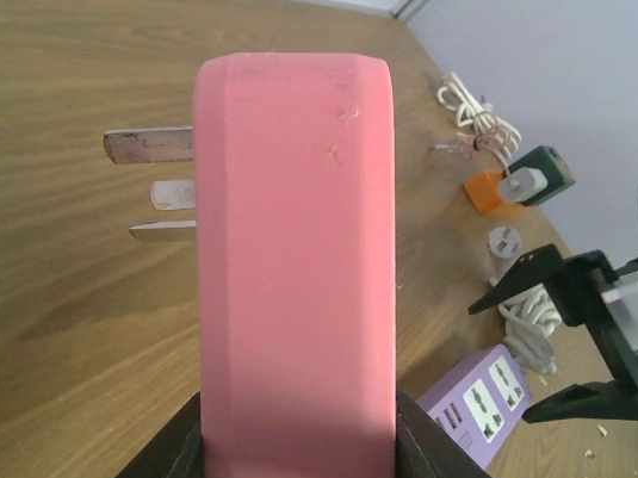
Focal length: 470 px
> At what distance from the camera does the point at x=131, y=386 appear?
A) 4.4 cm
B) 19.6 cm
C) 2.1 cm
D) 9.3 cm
B
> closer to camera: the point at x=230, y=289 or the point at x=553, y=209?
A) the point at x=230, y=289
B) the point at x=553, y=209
A
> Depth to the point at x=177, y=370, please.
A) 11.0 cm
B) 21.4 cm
B
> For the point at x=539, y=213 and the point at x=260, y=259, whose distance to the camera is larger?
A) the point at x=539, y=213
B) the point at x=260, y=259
A
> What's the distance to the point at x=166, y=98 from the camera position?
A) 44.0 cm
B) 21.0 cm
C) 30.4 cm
C
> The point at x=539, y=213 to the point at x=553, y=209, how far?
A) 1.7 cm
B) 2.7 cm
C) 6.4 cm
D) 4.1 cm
C
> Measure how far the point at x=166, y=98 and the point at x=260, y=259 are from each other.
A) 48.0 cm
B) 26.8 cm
B
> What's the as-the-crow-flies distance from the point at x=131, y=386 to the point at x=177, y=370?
2.3 cm
